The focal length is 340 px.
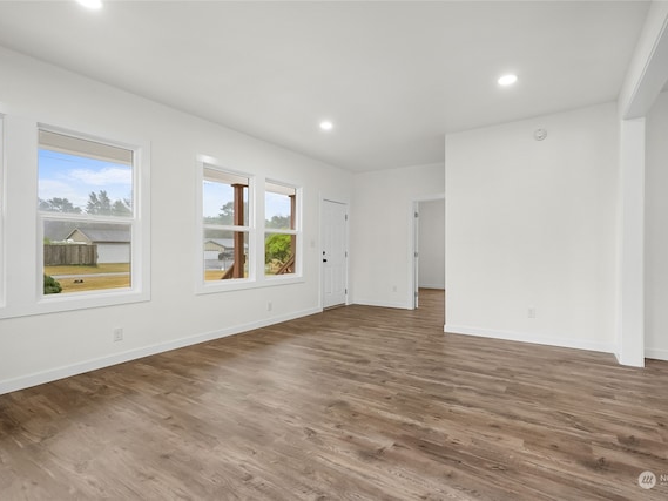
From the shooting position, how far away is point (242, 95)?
355 cm

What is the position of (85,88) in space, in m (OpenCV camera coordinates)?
(-2.30, -1.50, 3.23)

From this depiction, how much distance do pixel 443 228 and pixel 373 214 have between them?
145 inches

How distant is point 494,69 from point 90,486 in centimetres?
393

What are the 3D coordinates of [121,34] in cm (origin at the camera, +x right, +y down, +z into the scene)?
(-156, -160, 256)

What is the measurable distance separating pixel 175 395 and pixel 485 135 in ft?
14.6

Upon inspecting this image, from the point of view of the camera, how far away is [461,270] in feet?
14.7

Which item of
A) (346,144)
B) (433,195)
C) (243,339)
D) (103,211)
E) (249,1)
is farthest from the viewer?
(433,195)

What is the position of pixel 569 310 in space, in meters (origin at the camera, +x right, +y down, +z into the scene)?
(2.76, 0.70, 3.78)

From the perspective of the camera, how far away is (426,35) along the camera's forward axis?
245 cm

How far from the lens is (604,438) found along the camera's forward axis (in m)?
1.94

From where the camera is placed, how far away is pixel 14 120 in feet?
9.28

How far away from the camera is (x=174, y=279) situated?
12.9 feet

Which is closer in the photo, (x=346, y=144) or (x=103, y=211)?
(x=103, y=211)

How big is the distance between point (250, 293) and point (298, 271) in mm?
1107

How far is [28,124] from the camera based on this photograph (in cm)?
290

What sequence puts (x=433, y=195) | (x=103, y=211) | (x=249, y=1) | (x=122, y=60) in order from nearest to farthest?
1. (x=249, y=1)
2. (x=122, y=60)
3. (x=103, y=211)
4. (x=433, y=195)

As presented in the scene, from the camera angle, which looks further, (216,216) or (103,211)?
(216,216)

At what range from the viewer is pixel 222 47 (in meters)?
2.70

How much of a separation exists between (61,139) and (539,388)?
474 cm

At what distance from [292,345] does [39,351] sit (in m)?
2.29

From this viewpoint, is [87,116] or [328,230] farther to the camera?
[328,230]

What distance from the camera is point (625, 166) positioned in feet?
10.4
